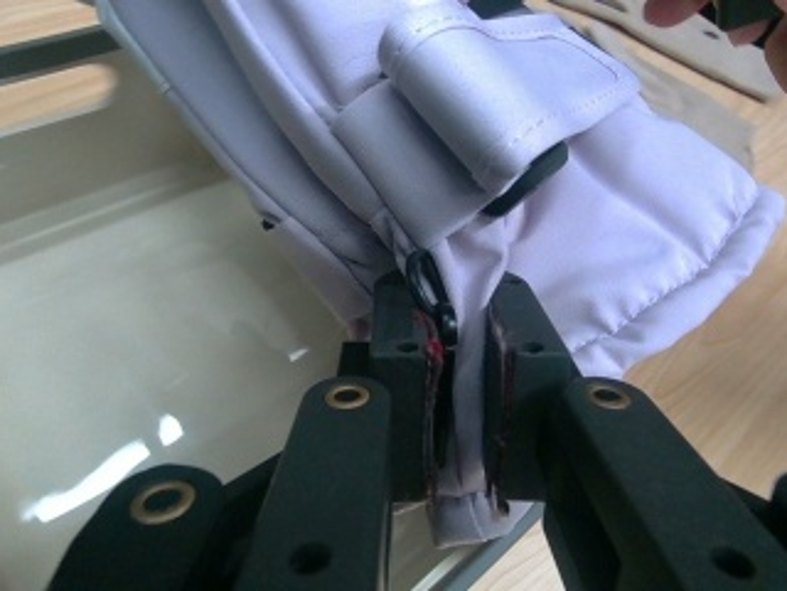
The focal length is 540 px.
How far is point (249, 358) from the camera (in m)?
0.259
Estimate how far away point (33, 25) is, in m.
0.355
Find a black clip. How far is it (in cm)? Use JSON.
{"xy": [429, 296], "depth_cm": 9.3}
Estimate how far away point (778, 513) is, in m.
0.058
